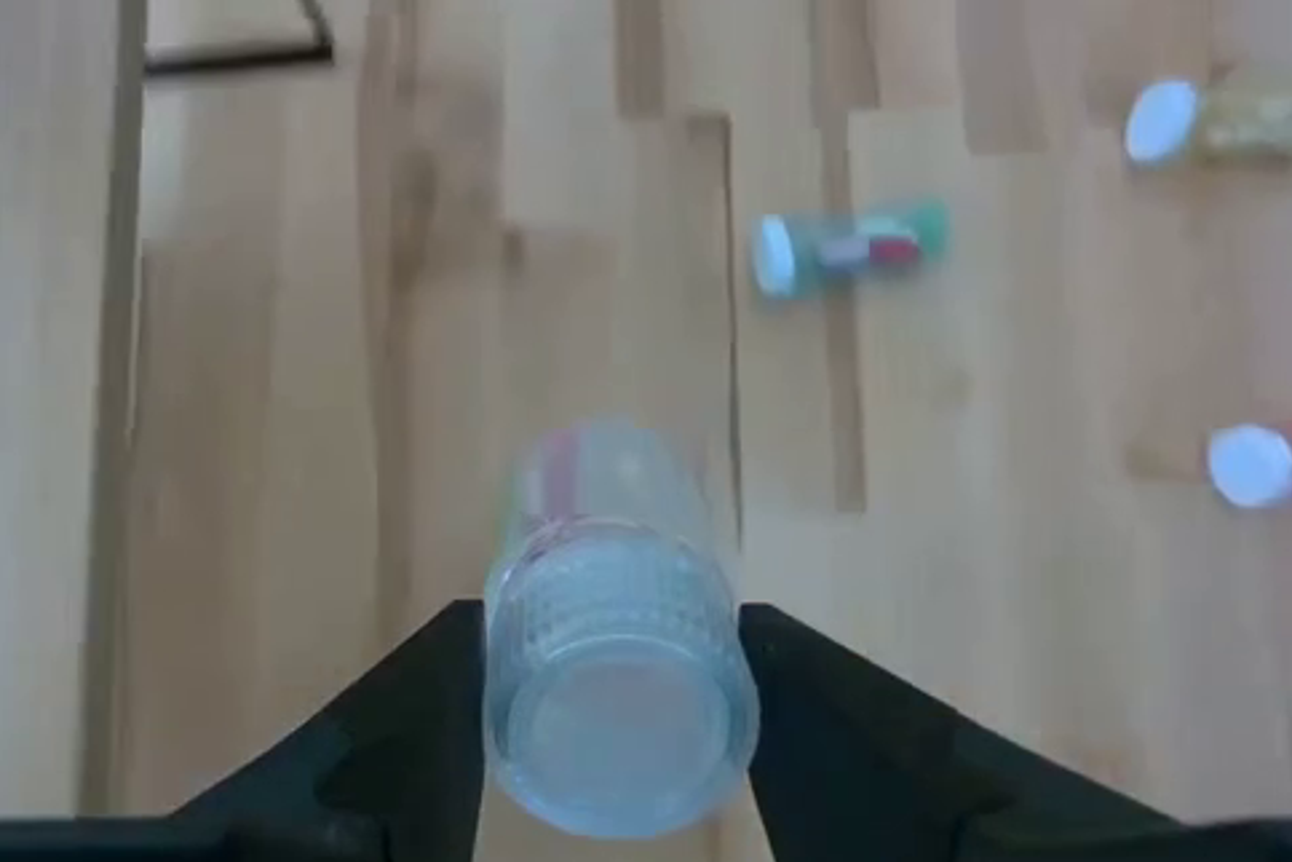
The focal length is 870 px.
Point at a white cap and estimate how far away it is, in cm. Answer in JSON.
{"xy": [1250, 456], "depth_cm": 27.8}
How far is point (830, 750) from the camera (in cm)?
7.7
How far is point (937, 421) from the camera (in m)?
0.305
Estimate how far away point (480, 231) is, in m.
0.331
